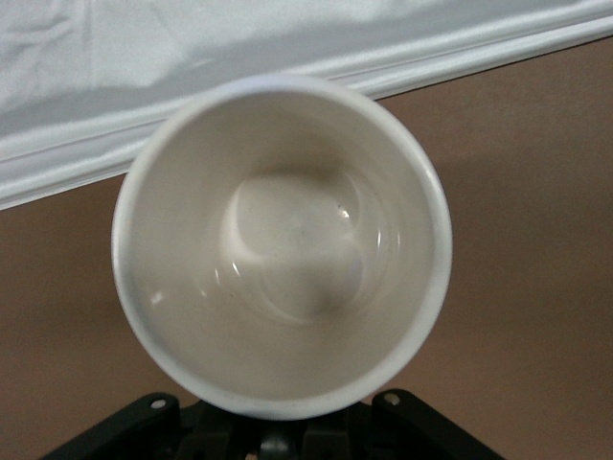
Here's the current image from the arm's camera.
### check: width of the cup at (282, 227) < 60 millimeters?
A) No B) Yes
A

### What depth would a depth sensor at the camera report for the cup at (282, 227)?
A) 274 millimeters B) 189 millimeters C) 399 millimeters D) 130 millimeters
B

